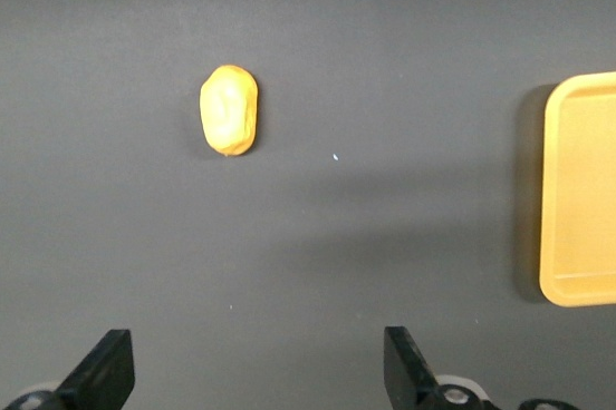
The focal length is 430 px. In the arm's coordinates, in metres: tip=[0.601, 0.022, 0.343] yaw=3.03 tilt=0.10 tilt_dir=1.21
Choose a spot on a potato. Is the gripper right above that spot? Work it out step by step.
Potato: pixel (228, 109)
Spot straight below the gripper: (285, 191)
Offset right in the image ≈ -0.055 m
Offset up in the image ≈ 0.094 m
Image right, in the arm's axes = (cos(yaw), sin(yaw)) = (cos(3.03), sin(3.03)) = (-0.994, 0.111)
Image up, in the arm's axes = (-sin(yaw), cos(yaw)) = (-0.111, -0.994)
Move = offset right · image right + offset up · image up = -0.055 · (-0.994, 0.111) + 0.094 · (-0.111, -0.994) = (0.044, -0.100) m
New position = tip + move = (0.601, 0.022) + (0.044, -0.100) = (0.645, -0.078) m
Length of the move = √(0.044² + (-0.100)²) = 0.109 m
Lined up (within 0.02 m)? 0.109 ≥ 0.02, so no
